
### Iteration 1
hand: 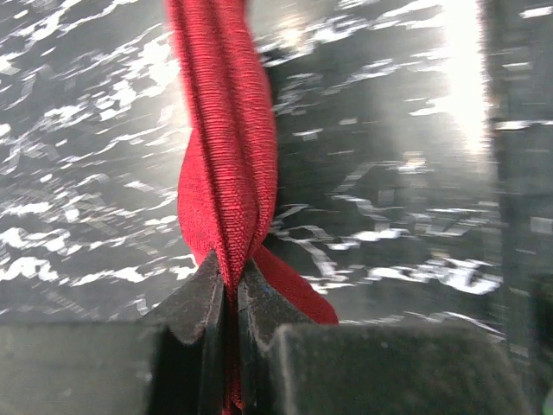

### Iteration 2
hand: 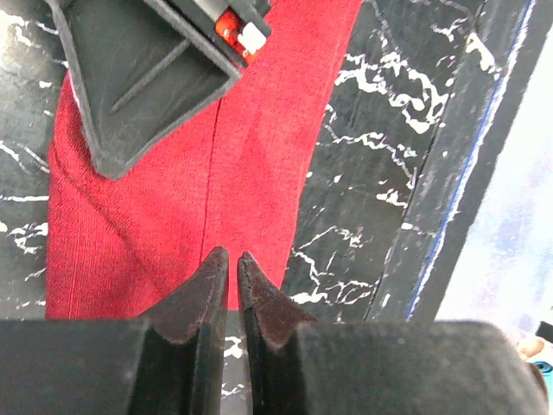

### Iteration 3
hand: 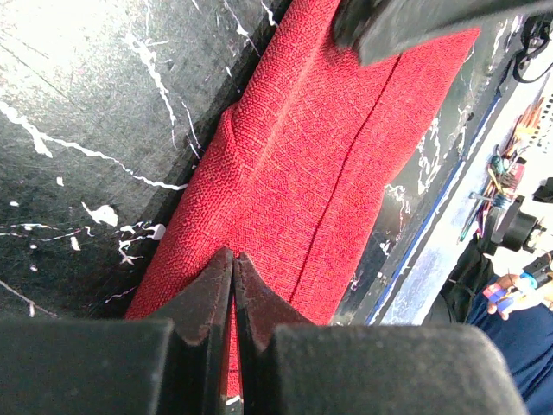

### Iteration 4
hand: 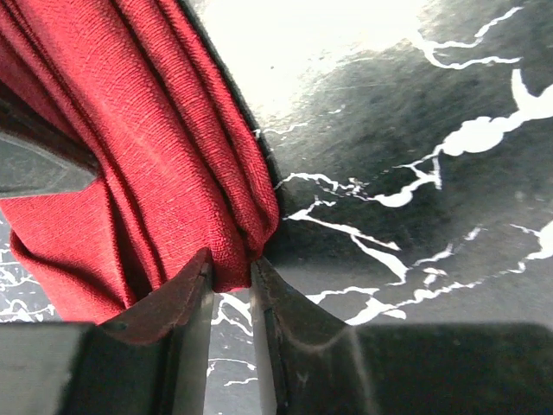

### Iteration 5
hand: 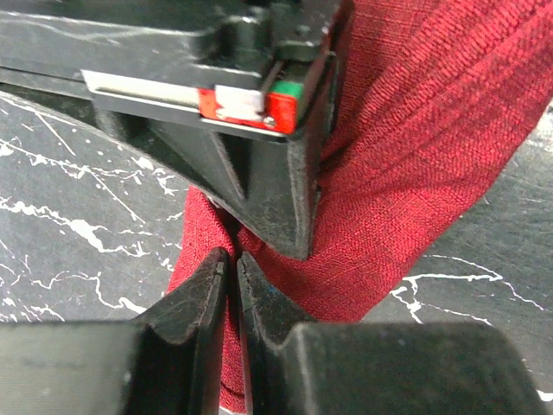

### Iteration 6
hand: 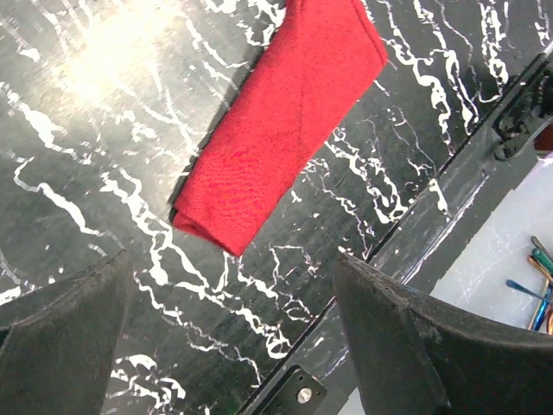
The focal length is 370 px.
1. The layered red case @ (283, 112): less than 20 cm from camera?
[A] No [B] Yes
[A] No
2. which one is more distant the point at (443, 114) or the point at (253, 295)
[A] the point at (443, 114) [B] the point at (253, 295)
[A] the point at (443, 114)
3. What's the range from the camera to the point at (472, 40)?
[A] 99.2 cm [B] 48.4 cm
[B] 48.4 cm
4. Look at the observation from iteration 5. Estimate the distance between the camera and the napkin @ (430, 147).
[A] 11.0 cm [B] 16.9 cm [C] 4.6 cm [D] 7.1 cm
[A] 11.0 cm
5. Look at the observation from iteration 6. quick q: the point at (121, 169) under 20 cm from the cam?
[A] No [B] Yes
[A] No
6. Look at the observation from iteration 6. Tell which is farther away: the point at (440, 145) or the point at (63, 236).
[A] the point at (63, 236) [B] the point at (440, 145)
[B] the point at (440, 145)
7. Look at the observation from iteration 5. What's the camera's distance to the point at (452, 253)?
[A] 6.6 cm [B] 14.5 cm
[B] 14.5 cm
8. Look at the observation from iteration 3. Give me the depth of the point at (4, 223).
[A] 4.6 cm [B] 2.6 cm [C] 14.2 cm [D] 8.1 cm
[D] 8.1 cm
